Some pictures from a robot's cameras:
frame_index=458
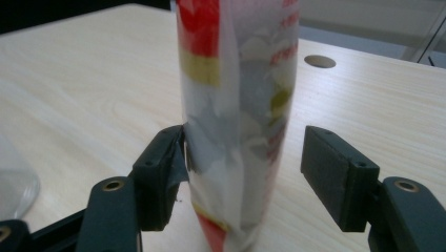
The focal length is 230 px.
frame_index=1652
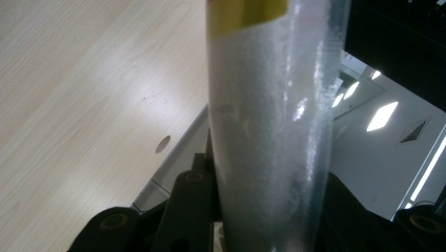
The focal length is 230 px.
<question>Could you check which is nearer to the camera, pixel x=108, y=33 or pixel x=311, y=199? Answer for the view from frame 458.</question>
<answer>It looks like pixel x=311, y=199 is nearer.</answer>
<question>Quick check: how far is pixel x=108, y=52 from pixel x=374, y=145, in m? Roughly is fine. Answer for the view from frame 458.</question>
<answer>Somewhere around 0.41 m.</answer>
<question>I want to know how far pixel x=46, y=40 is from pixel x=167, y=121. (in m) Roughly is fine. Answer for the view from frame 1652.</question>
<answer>They're about 0.30 m apart.</answer>
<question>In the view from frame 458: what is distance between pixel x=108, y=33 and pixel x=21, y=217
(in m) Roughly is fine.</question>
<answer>Best guess: 0.39 m.</answer>
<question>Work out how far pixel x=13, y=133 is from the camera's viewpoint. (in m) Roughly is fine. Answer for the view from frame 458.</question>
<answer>Somewhere near 0.24 m.</answer>
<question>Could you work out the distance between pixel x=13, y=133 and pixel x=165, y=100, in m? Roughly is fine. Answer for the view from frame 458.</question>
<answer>Best guess: 0.16 m.</answer>
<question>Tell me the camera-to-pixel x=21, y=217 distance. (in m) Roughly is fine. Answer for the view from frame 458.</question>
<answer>Pixel x=21, y=217 sits about 0.17 m away.</answer>
